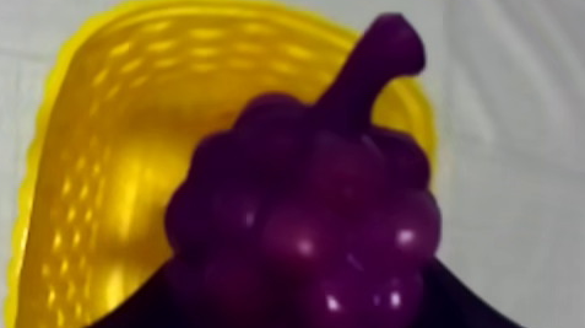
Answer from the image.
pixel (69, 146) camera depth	19.7 centimeters.
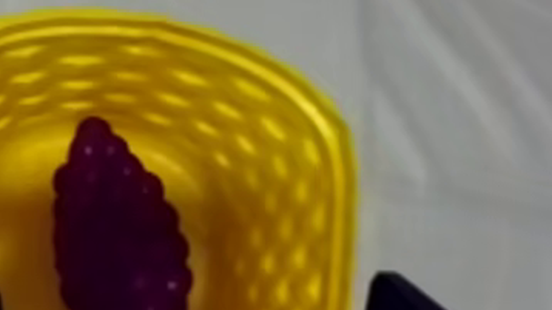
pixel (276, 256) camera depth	27.6 centimeters.
